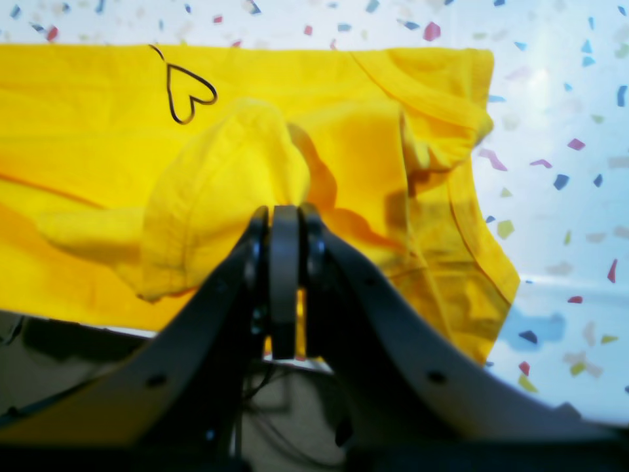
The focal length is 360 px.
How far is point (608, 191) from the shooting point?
24.3 centimetres

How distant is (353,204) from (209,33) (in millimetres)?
179

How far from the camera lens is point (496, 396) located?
0.180ft

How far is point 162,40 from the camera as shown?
0.888 feet

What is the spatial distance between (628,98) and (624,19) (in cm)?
5.6

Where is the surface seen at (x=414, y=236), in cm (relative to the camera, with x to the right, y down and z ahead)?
(6.1, 0.1, 22.7)

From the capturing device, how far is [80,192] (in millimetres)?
262

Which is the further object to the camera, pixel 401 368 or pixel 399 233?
pixel 399 233

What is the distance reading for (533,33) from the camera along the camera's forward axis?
255 millimetres

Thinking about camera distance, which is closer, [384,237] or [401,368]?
[401,368]

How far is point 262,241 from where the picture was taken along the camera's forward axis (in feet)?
0.321

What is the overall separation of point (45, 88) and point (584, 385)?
1.432 feet

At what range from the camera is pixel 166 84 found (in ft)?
0.868

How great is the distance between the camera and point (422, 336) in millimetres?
66

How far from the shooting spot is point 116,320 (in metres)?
0.257

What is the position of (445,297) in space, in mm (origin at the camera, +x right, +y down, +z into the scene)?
(82, 39, 230)

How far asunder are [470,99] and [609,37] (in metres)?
0.104

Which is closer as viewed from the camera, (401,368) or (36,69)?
(401,368)

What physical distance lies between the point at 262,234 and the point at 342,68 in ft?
0.652

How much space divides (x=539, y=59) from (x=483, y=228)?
124mm

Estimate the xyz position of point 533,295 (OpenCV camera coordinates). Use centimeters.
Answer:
(14.0, 3.8, 23.9)
